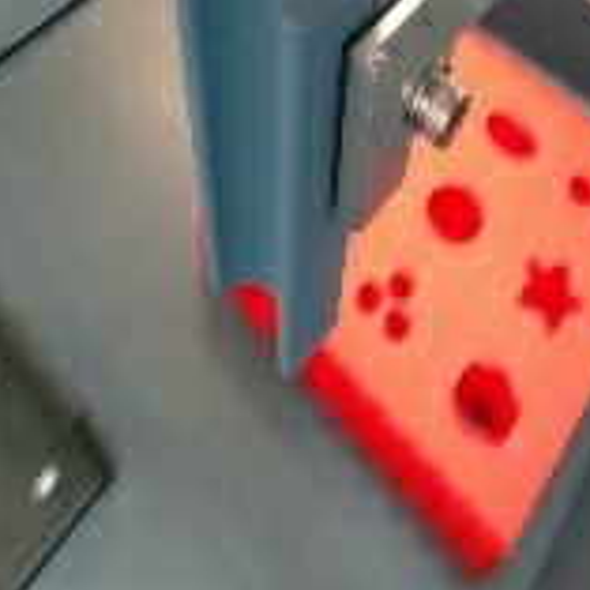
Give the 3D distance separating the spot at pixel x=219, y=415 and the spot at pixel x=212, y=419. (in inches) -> 0.2
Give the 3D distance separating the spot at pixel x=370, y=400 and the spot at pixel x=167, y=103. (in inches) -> 10.3
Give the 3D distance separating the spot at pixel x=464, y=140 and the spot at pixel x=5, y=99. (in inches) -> 14.3
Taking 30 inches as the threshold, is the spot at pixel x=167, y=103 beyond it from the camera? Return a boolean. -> False
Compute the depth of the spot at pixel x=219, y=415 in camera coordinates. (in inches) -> 14.6
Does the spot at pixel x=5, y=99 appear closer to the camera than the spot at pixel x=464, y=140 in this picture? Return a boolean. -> False
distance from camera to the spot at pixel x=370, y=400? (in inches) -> 12.8
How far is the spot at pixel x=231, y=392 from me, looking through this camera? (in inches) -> 14.8
